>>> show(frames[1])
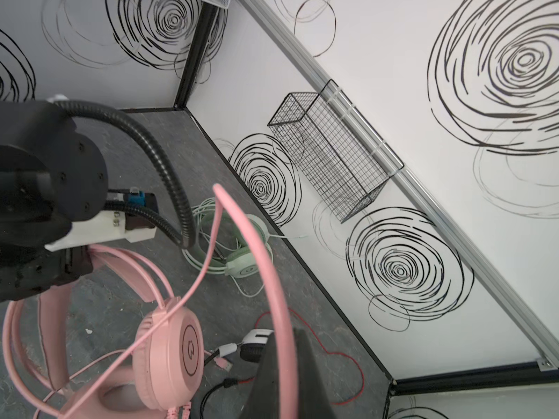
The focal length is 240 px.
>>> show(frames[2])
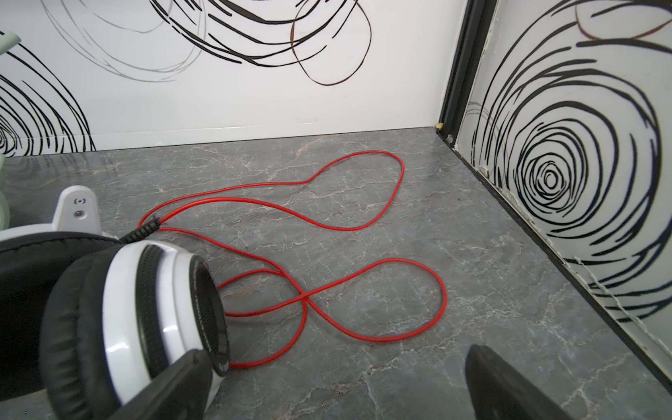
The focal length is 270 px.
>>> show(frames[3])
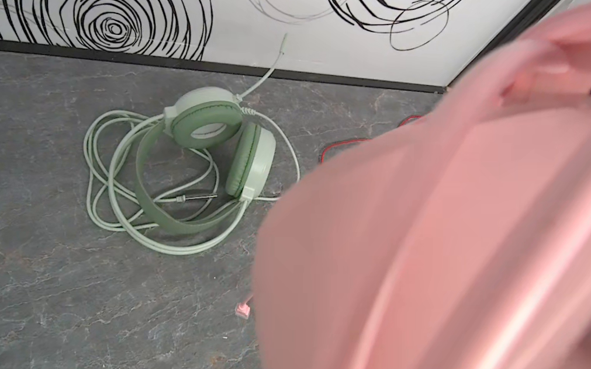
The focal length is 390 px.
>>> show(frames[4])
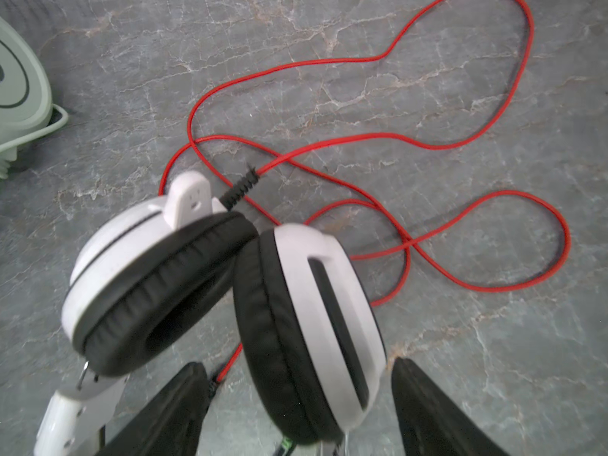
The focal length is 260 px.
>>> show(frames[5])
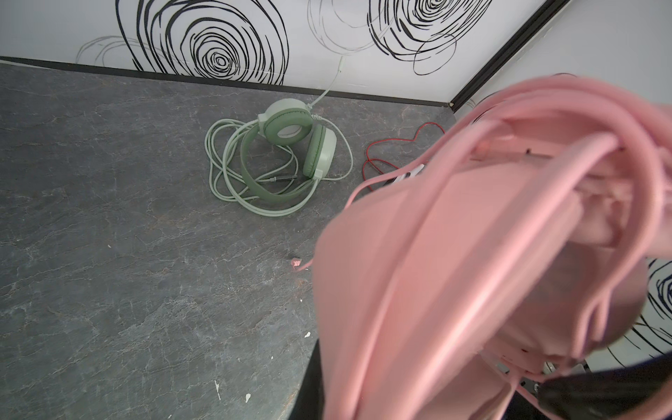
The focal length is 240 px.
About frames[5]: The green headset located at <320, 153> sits 0.439 meters from the camera.
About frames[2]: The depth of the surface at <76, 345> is 0.104 meters.
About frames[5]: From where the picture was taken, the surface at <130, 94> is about 0.448 meters away.
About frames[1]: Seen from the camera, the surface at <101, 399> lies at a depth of 0.270 meters.
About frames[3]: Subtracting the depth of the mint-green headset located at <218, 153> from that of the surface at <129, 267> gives -0.122 meters.
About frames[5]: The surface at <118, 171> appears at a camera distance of 0.396 meters.
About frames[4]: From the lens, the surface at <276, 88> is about 0.232 meters away.
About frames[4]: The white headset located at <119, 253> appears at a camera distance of 0.103 meters.
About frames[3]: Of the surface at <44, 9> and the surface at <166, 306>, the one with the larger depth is the surface at <44, 9>.
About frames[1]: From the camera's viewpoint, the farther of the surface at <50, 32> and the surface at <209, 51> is the surface at <209, 51>.
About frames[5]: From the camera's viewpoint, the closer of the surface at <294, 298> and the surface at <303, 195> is the surface at <294, 298>.
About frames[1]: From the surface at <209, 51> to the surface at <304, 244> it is 0.693 meters.
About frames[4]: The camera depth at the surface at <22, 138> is 0.184 meters.
